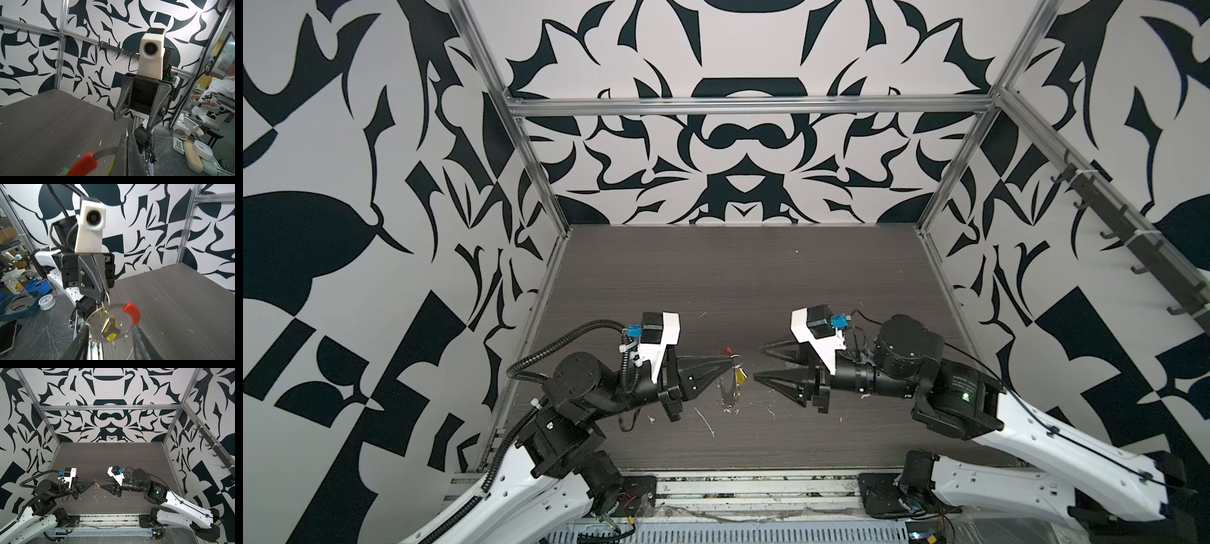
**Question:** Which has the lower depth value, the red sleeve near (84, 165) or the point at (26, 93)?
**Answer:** The red sleeve near (84, 165)

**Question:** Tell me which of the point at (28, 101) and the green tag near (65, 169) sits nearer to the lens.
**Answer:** The green tag near (65, 169)

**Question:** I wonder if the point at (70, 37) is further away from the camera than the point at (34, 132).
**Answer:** Yes

